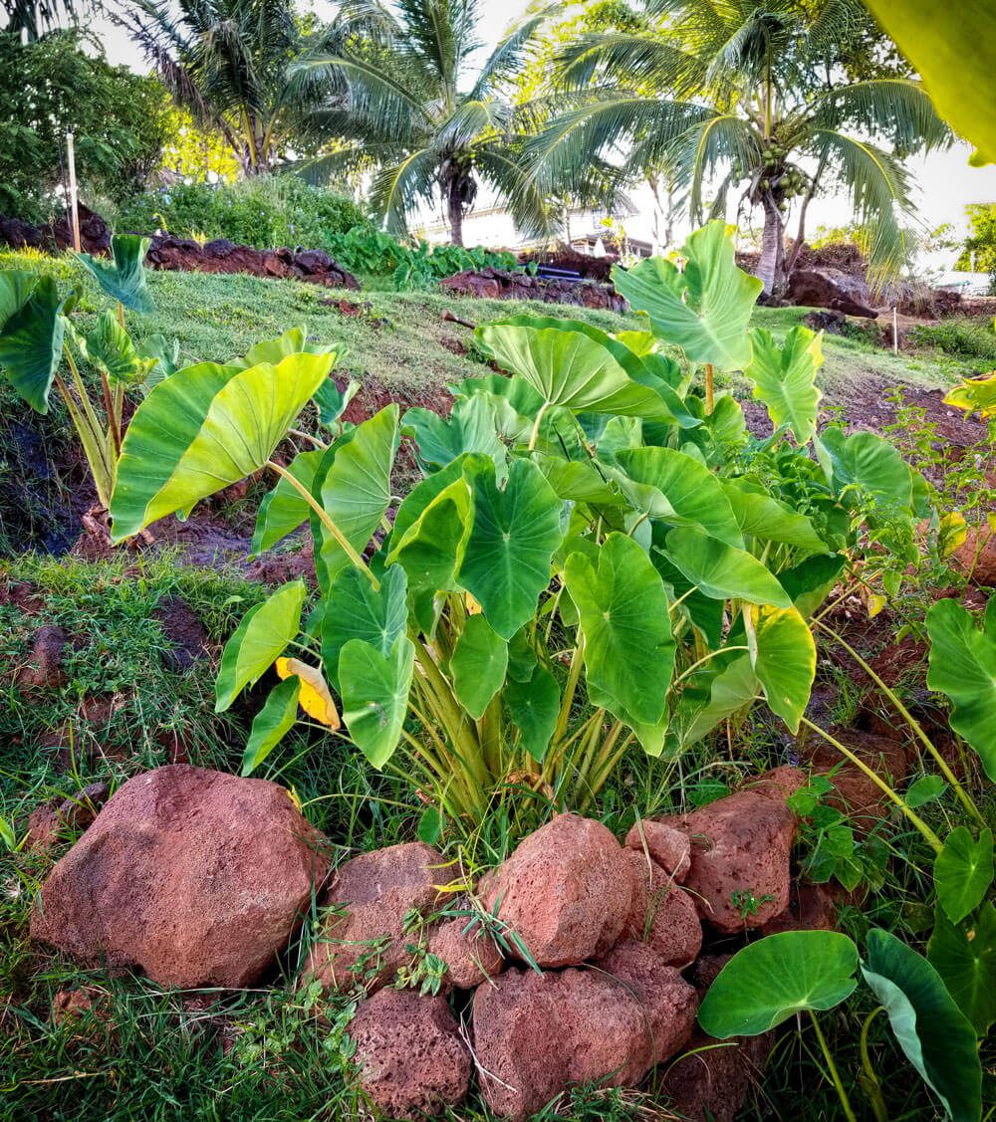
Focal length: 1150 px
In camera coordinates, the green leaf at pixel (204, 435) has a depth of 1.9 meters.
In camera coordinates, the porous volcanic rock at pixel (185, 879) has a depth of 2.2 meters.
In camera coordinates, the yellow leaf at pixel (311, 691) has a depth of 2.3 meters.
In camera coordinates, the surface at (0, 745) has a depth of 2.7 meters.
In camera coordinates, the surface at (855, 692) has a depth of 3.0 meters.
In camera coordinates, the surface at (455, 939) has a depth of 2.1 meters.
